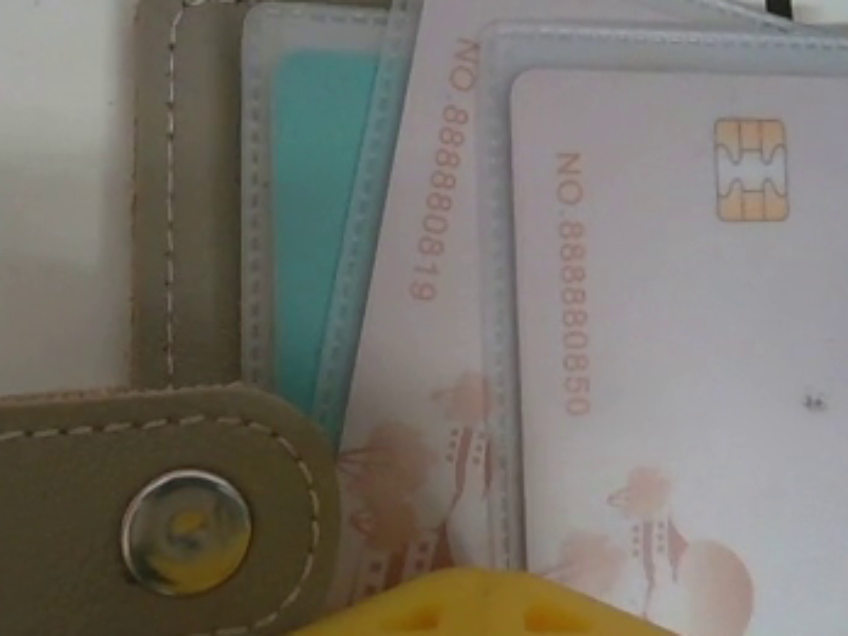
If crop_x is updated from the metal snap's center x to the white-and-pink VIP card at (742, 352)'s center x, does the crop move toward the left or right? right
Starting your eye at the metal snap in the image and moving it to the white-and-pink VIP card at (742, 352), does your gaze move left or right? right
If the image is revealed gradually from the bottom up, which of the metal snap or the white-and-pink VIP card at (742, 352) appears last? the white-and-pink VIP card
